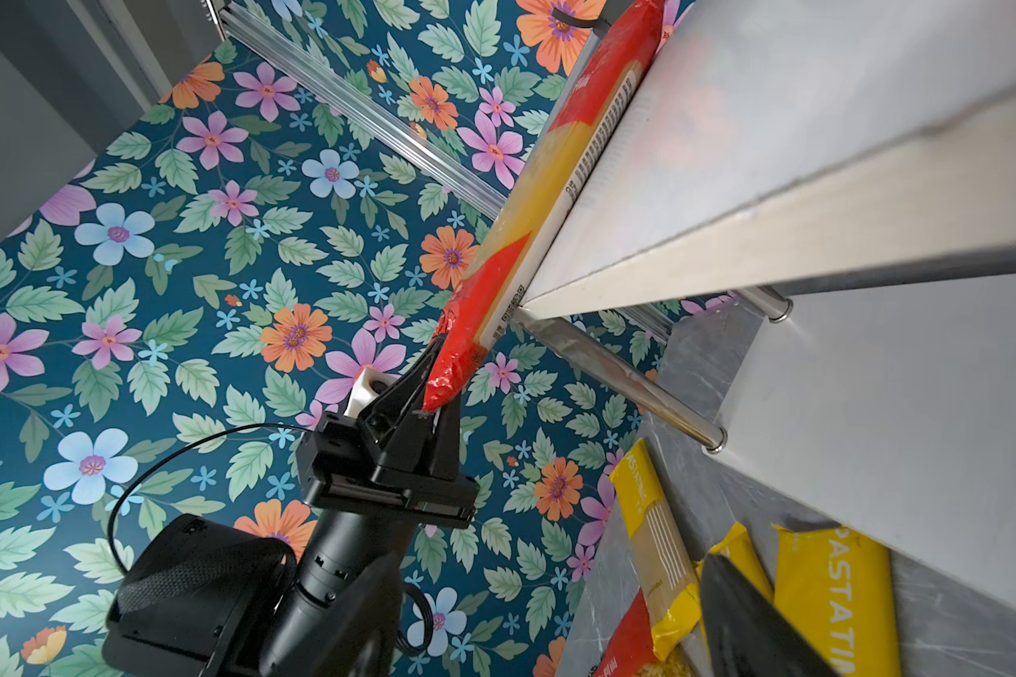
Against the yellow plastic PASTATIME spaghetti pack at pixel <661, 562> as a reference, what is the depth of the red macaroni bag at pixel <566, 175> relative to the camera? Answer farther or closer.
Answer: Closer
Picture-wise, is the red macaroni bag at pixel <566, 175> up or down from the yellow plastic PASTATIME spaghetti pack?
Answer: Up
